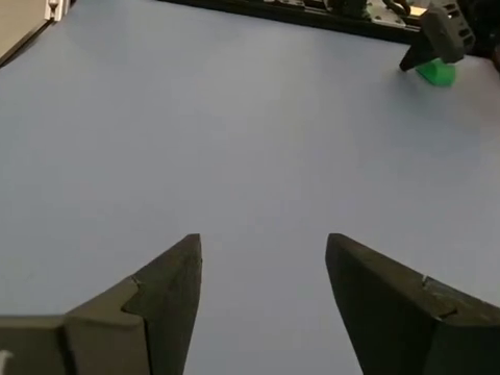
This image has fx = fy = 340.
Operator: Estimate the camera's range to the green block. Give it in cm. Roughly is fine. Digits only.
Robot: 40
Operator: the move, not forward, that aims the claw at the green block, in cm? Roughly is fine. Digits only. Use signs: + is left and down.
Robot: -23, -5
